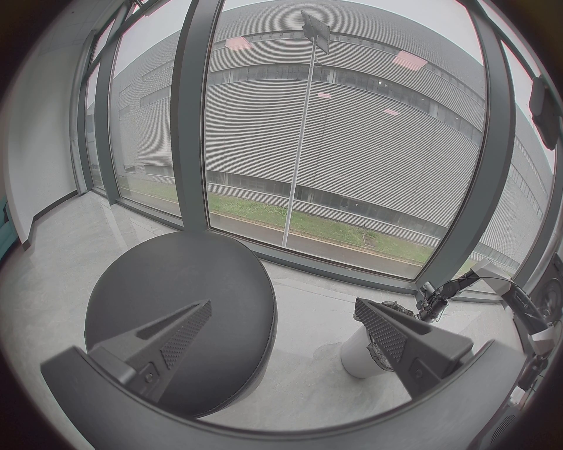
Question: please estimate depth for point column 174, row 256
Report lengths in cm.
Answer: Maybe 21.7 centimeters.

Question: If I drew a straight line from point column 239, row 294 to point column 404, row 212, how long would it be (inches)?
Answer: My estimate is 29.2 inches.

